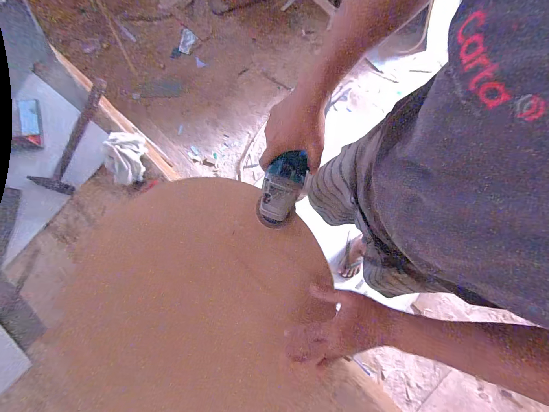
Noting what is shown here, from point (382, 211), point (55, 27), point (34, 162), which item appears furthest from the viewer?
point (55, 27)

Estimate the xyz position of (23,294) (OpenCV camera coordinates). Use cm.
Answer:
(-53.7, 19.0, 54.8)

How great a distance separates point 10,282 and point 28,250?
7.2cm

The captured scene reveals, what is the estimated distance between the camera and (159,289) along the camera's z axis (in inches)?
20.79

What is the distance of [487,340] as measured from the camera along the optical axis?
334 mm

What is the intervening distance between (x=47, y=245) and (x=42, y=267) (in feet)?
0.160

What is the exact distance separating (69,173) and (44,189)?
59 millimetres

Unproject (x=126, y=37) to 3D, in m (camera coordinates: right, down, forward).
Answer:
(-0.832, -0.943, 1.434)

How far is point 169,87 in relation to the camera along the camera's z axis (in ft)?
4.972

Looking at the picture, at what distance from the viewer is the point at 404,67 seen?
1452 mm

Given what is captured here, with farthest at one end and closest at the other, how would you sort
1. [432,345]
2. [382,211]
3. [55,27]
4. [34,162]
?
[55,27], [34,162], [382,211], [432,345]

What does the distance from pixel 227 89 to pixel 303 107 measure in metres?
1.320

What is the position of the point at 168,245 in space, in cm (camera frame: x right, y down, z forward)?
(-22.5, 8.4, 54.6)

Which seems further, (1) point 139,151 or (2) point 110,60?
(2) point 110,60

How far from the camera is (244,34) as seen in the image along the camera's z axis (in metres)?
1.529

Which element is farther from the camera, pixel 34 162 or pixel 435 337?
pixel 34 162

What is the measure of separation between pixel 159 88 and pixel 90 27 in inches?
16.40

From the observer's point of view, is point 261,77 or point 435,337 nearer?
point 435,337

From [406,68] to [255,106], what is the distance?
0.885 m

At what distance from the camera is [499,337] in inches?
13.03

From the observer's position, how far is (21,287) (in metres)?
0.548

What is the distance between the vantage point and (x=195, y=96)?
60.43 inches

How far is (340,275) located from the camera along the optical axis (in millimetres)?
1264
